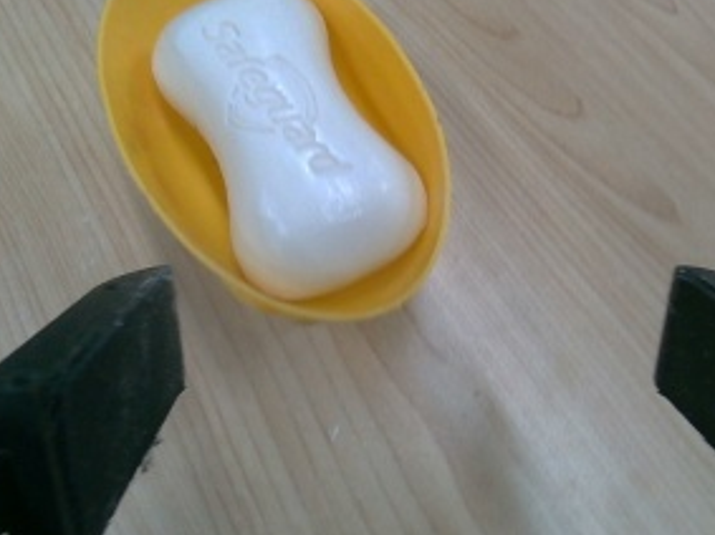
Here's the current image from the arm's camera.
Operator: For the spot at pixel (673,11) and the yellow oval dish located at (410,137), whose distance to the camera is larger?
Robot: The spot at pixel (673,11).
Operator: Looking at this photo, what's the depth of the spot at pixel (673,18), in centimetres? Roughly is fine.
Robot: About 21 cm.
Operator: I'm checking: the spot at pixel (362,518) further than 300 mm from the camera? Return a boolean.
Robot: False
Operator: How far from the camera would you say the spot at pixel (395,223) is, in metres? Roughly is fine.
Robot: About 0.13 m.
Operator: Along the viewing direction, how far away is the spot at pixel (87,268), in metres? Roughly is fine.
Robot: About 0.19 m.
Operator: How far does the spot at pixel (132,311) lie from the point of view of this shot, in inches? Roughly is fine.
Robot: About 3 in.
